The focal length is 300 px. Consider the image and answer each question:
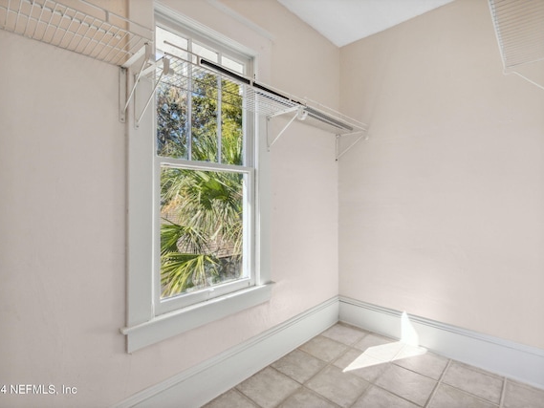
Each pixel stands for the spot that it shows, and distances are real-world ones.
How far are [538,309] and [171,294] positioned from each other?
6.92ft

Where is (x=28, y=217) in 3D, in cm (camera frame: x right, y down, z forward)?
(-88, 5, 108)

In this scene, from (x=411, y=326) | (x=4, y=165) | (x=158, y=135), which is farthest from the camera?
(x=411, y=326)

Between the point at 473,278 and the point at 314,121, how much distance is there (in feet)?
5.03

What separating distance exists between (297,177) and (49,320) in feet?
5.28

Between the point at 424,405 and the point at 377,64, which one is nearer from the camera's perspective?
the point at 424,405

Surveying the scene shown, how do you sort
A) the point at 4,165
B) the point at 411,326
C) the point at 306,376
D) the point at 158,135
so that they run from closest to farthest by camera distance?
the point at 4,165 < the point at 158,135 < the point at 306,376 < the point at 411,326

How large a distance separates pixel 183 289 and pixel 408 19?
2.48m

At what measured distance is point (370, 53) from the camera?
7.97 feet

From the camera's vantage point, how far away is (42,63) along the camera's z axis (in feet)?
3.62

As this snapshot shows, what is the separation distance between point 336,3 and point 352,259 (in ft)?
6.40

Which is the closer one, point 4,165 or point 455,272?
point 4,165

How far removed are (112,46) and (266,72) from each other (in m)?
0.97

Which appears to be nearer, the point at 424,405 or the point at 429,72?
the point at 424,405

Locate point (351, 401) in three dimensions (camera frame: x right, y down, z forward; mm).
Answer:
(433, 1077, 1604)

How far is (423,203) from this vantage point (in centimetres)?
217

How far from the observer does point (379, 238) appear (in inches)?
93.8

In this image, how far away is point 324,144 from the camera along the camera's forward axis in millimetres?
2445

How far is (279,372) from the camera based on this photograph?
6.14 feet

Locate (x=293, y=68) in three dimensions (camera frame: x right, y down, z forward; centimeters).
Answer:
(16, -99, 216)

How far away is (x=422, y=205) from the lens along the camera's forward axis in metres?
2.17

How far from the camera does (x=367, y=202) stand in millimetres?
2441

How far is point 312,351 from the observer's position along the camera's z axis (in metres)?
2.12
